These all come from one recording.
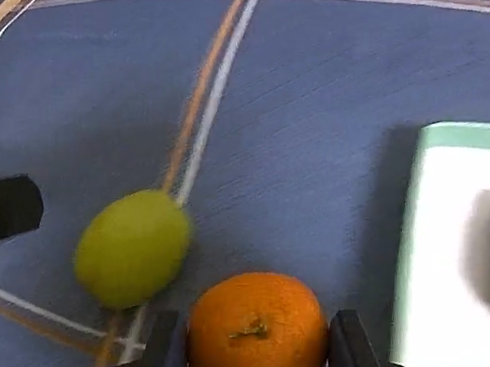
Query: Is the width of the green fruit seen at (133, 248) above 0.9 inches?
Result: yes
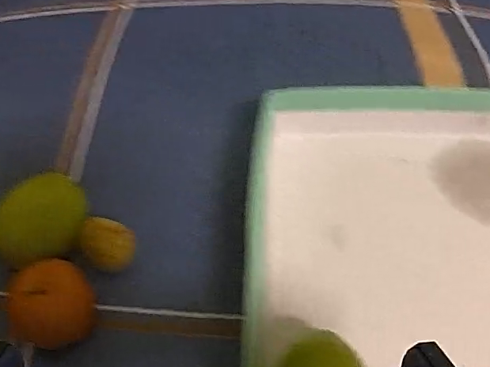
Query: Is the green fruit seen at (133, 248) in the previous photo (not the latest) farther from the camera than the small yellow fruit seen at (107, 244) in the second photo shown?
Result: no
